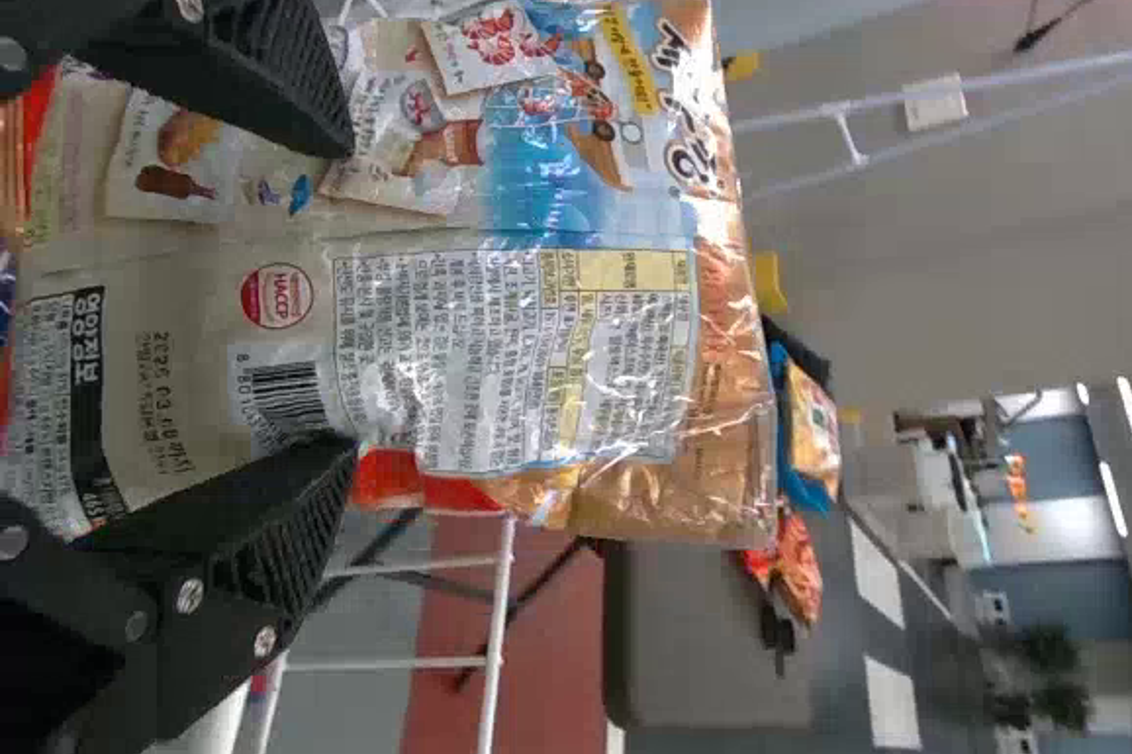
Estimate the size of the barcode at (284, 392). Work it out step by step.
Real size ≈ 1.4 cm
Edge pixels: (278, 364), (294, 431)
Size in pixels = √((294 − 278)² + (431 − 364)²) = 69 px
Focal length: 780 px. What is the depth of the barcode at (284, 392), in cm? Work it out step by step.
Distance = focal length × real size ÷ size in pixels = 780 × 1.4 ÷ 69 = 15.8 cm
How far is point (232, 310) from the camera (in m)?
0.151
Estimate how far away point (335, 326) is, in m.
0.149
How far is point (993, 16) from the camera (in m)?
1.607
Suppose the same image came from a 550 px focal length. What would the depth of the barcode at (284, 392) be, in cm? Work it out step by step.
Distance = focal length × real size ÷ size in pixels = 550 × 1.4 ÷ 69 = 11.2 cm
